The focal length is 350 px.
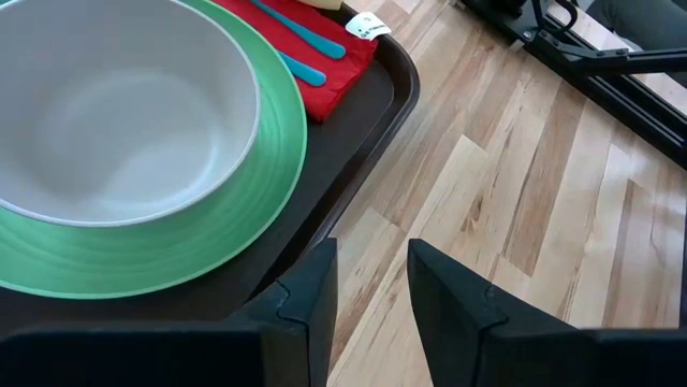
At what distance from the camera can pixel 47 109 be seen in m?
0.235

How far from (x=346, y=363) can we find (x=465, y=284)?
22.1 cm

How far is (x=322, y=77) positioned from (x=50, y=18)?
0.204 m

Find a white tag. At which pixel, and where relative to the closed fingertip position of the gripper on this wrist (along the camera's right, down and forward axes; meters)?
[366, 25], offset (0.012, -0.203, 0.261)

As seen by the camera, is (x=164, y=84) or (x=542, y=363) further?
(x=164, y=84)

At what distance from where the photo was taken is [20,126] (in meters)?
0.216

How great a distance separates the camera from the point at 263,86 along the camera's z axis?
303 millimetres

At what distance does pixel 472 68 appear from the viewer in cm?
44.1

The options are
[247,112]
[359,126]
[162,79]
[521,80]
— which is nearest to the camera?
[247,112]

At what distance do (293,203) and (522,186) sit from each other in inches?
10.25

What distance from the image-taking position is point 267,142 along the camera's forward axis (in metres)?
0.292

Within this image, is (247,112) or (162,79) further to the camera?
(162,79)

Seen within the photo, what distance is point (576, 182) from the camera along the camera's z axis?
0.419 meters

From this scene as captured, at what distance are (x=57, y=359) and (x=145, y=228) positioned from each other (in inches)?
9.25

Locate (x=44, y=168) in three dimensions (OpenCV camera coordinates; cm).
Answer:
(-20.0, -1.9, 22.8)

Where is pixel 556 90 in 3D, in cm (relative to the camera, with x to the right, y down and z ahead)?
(29.1, -14.7, 47.6)

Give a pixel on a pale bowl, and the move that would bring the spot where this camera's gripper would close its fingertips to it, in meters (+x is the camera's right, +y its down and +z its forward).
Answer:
(107, 108), offset (-0.191, -0.087, 0.152)

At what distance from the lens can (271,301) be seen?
2.62 inches

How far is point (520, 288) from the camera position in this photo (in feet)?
1.107
